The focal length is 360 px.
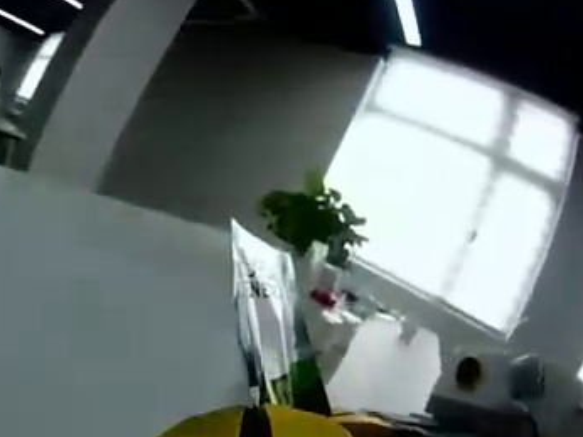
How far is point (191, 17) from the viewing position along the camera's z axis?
3.620 m

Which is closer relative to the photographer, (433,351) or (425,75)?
(433,351)

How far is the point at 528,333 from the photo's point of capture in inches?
78.53

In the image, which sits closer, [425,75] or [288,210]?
[288,210]

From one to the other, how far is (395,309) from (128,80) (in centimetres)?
277.5

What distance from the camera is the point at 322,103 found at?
2847 mm

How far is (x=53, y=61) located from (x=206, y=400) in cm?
325.9

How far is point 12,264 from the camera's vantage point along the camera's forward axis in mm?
340

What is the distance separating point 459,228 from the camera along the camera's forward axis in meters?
2.317

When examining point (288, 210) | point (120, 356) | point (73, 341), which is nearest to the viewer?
point (73, 341)

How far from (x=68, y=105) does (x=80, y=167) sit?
0.556m

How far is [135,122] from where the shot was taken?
355.0 centimetres

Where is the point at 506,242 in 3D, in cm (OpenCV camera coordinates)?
(150.9, 13.6, 217.8)

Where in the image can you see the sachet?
(265,324)

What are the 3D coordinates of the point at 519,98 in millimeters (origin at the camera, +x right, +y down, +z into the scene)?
(1798, -948, 2271)

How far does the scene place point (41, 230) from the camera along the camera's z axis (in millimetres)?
497

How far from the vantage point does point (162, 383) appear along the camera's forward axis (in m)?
0.300

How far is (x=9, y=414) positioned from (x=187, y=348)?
256 mm
